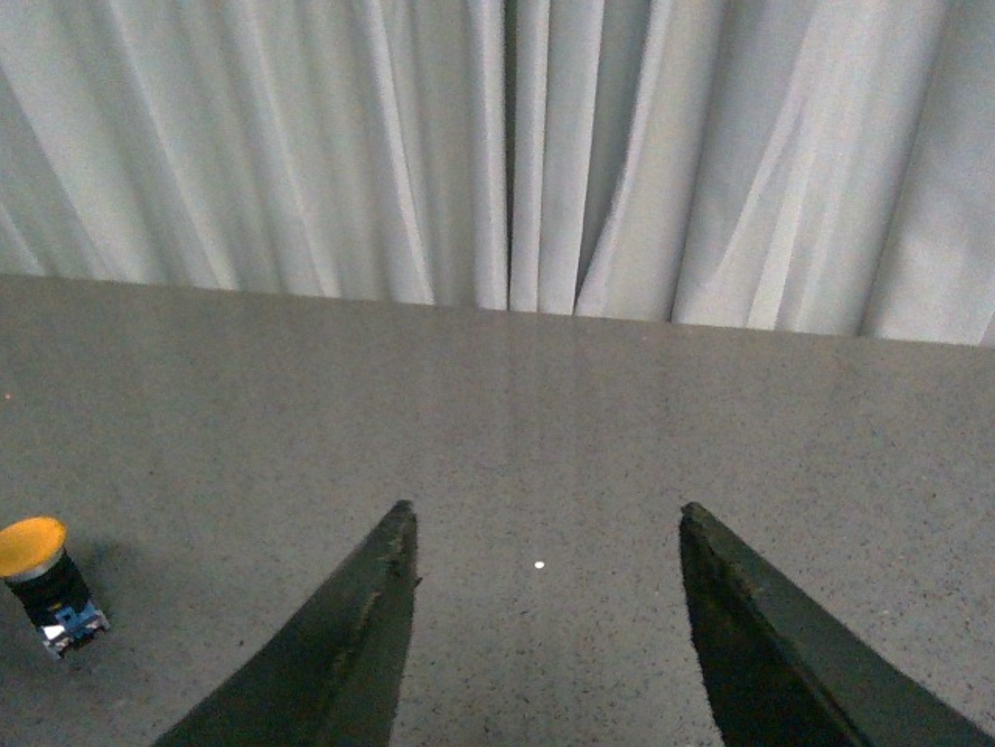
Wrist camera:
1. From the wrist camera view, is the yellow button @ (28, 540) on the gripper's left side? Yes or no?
Yes.
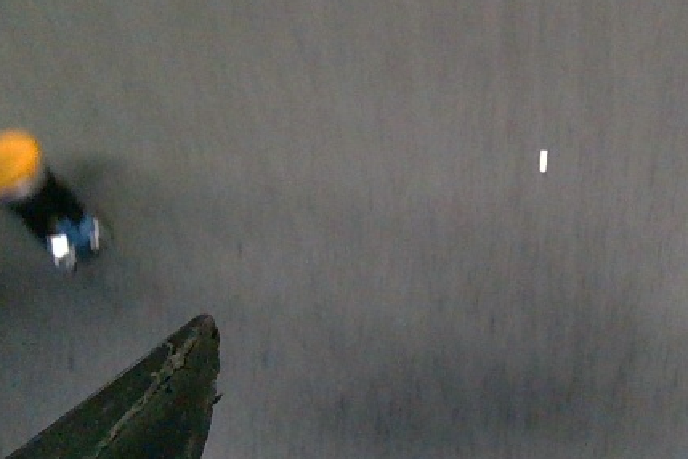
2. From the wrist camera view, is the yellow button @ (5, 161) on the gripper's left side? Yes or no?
Yes.
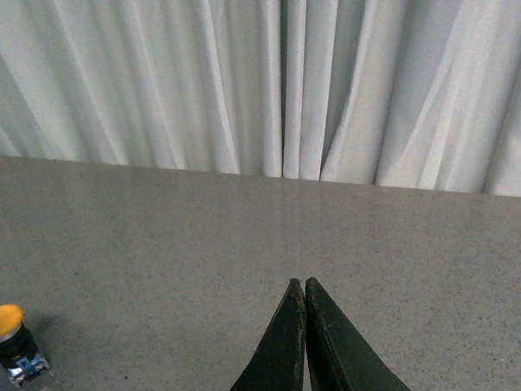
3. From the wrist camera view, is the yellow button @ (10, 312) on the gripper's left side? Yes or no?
Yes.
